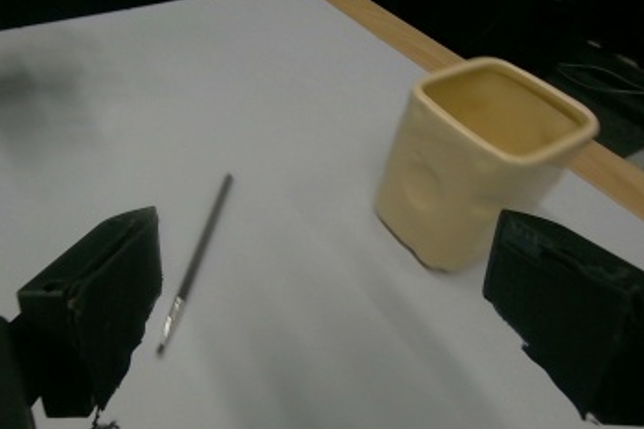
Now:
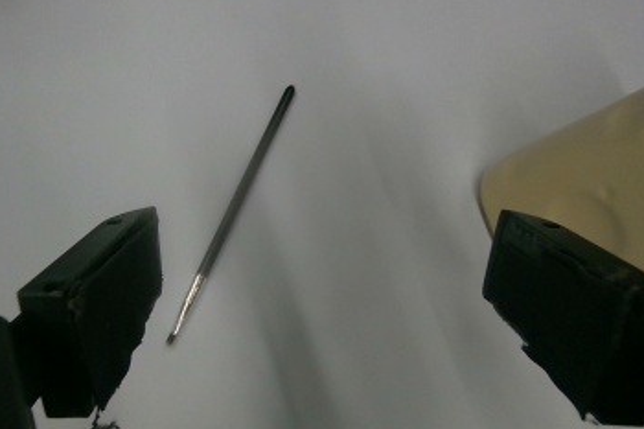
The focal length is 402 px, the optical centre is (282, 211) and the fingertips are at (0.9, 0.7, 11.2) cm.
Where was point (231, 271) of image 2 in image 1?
[204, 297]
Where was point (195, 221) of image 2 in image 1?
[171, 259]
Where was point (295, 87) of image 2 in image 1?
[232, 174]
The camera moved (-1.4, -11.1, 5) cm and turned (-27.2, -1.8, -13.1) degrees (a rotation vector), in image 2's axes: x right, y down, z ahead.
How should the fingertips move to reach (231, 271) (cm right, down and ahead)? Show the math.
Same point in image 1: (204, 297)
Lens distortion: small
Corrected for the turn = (204, 297) rotated by (27.2, 1.8, 13.1) degrees = (220, 85)
Disparity in y = 85 - 271 = -186 px
Pixels from centre = 85 - 211 = -126 px
Depth = (focal length * move down - pixels from centre * move ahead) / disparity = (402 * (-11.1) - (-126) * 5) / (-186) = (-4462.2 - (-630)) / (-186) = -3832.2 / (-186) = 20.6 cm
Right of the camera = (x - centre x) * depth / focal length = (231 - 282) * 20.6 / 402 = -2.6 cm
Down from the camera = (y - centre y) * depth / focal length = (271 - 211) * 20.6 / 402 = 3.1 cm
From the fingertips = (right, down, depth) - fingertips = (-2.6, 3.1, 20.6) - (0.9, 0.7, 11.2) = (-3.5, 2.4, 9.4) cm
Is that point where the fingertips would close? no
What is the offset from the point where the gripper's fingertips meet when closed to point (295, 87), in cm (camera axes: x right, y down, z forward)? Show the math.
Same point in image 1: (232, 174)
Lens distortion: small
Corrected for the turn = (232, 174) rotated by (27.2, 1.8, 13.1) degrees = (273, -54)
Disparity in y = -54 - 87 = -141 px
Pixels from centre = -54 - 211 = -265 px
Depth = (focal length * move down - pixels from centre * move ahead) / disparity = (402 * (-11.1) - (-265) * 5) / (-141) = (-4462.2 - (-1325)) / (-141) = -3137.2 / (-141) = 22.2 cm
Right of the camera = (x - centre x) * depth / focal length = (295 - 282) * 22.2 / 402 = 0.7 cm
Down from the camera = (y - centre y) * depth / focal length = (87 - 211) * 22.2 / 402 = -6.8 cm
From the fingertips = (right, down, depth) - fingertips = (0.7, -6.8, 22.2) - (0.9, 0.7, 11.2) = (-0.2, -7.5, 11.0) cm
Is that point where the fingertips would close? no
